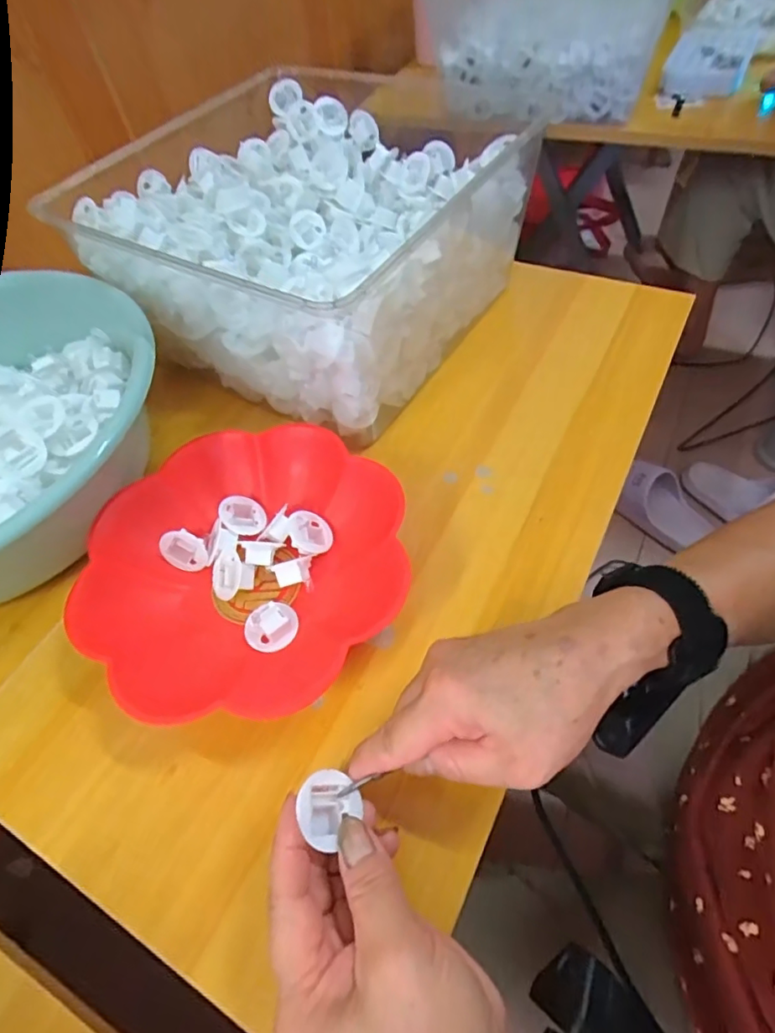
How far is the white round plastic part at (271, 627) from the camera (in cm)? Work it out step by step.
Edges: (243, 627), (298, 627)
Physical size ~ 3.4 cm
Apparent size = 298 - 243 = 55 px
Focal length ~ 550 px
Depth = focal length * physical size / apparent size = 550 * 3.4 / 55 = 34.0 cm
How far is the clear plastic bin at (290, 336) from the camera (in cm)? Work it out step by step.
Edges: (42, 193), (437, 369)
Physical size ~ 37.4 cm
Apparent size = sqrt((437 - 42)**2 + (369 - 193)**2) = 432 px
Depth = focal length * physical size / apparent size = 550 * 37.4 / 432 = 47.6 cm
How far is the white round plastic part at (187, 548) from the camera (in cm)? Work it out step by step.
Edges: (159, 550), (208, 550)
Physical size ~ 3.3 cm
Apparent size = 208 - 159 = 49 px
Depth = focal length * physical size / apparent size = 550 * 3.3 / 49 = 37.0 cm
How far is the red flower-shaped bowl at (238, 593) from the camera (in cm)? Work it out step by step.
Edges: (70, 589), (410, 586)
Physical size ~ 21.6 cm
Apparent size = sqrt((410 - 70)**2 + (589 - 586)**2) = 340 px
Depth = focal length * physical size / apparent size = 550 * 21.6 / 340 = 34.9 cm
